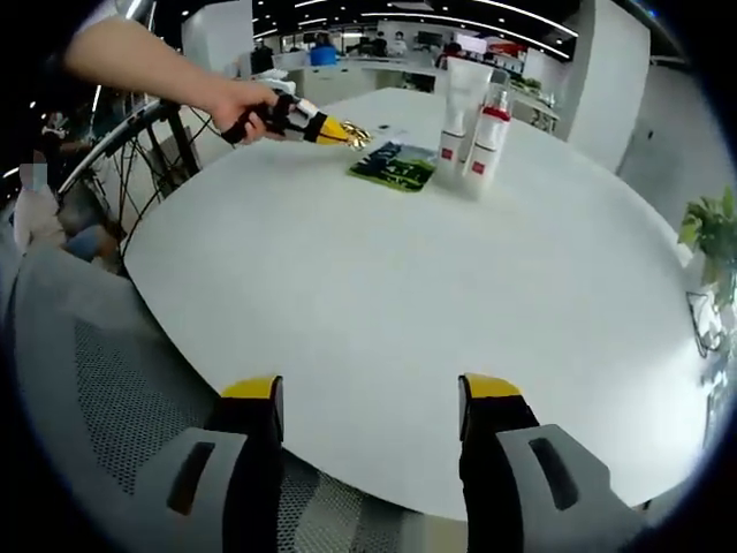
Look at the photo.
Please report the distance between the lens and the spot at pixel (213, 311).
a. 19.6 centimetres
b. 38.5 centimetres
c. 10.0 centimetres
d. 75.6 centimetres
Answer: a.
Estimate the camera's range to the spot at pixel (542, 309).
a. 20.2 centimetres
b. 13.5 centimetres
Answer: a.
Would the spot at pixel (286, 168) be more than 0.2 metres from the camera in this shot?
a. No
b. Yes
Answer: b.
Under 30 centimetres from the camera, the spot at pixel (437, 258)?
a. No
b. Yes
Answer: b.
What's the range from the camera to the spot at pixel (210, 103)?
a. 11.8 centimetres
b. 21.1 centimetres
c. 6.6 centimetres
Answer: b.
